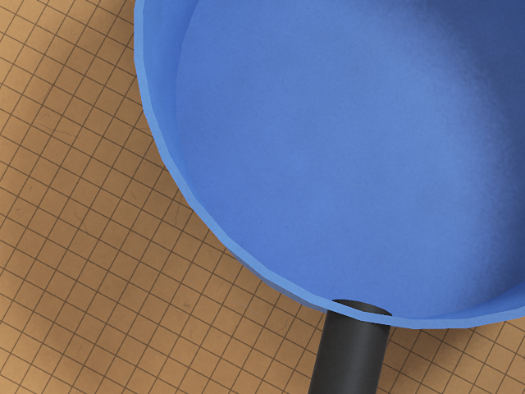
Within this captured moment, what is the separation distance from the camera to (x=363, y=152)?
1.736ft

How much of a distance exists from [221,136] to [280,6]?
6.1cm

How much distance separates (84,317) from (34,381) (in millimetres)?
34

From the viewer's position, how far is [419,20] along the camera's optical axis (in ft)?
1.76

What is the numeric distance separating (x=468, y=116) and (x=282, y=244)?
3.76 inches

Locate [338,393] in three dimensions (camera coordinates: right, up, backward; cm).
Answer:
(2.4, -6.3, -40.3)

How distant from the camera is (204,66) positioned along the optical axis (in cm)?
53.4

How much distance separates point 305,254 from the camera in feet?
1.72

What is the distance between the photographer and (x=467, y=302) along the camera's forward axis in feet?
1.71

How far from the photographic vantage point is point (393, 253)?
0.52 m

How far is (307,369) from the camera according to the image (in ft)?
1.71

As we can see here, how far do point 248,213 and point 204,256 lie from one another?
0.085 ft

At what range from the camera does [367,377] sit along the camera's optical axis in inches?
16.02

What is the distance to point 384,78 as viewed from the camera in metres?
0.53

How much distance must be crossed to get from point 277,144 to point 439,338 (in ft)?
0.35

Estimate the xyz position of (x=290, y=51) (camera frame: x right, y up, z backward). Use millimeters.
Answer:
(12, 62, -534)

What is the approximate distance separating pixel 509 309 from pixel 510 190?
0.11m

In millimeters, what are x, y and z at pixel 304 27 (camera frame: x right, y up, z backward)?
(18, 72, -536)
